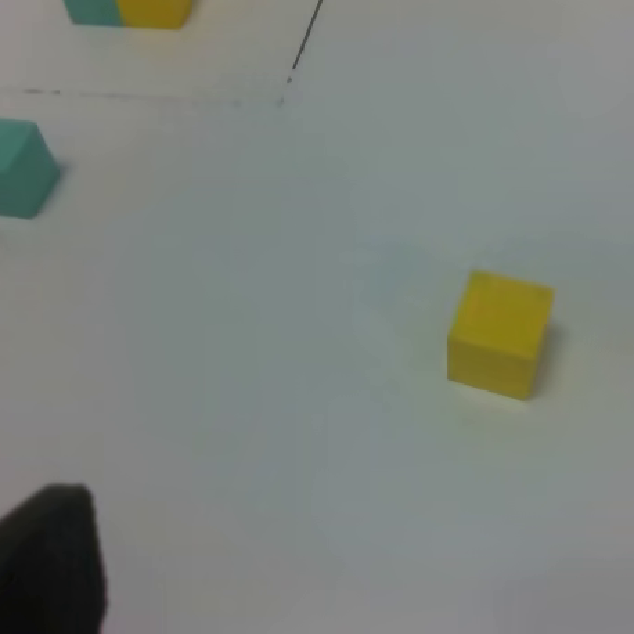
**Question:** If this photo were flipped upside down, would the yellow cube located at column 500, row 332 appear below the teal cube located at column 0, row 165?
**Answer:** No.

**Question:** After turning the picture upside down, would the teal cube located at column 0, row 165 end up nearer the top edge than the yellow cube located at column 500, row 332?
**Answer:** No.

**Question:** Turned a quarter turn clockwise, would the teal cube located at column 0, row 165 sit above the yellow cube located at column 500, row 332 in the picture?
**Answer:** Yes.

